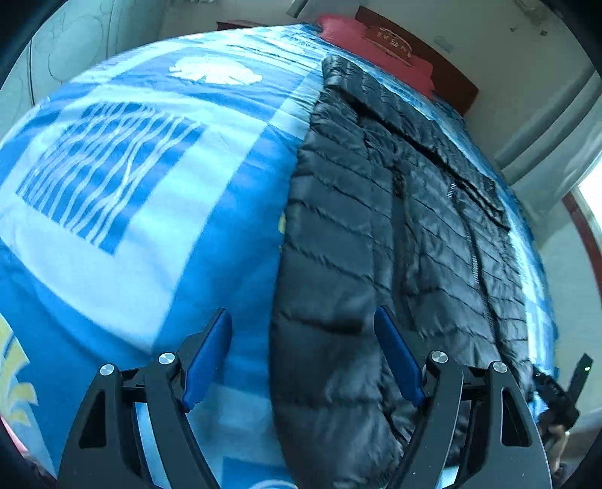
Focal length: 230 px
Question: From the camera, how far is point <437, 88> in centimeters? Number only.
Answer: 123.0

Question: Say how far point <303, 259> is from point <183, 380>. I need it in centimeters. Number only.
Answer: 9.1

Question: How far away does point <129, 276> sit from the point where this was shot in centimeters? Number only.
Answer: 10.0

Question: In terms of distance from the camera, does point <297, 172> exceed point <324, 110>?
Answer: No

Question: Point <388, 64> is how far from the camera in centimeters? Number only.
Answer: 95.1

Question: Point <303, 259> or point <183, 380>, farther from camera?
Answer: point <303, 259>

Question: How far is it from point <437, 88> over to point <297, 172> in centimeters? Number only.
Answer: 191.8

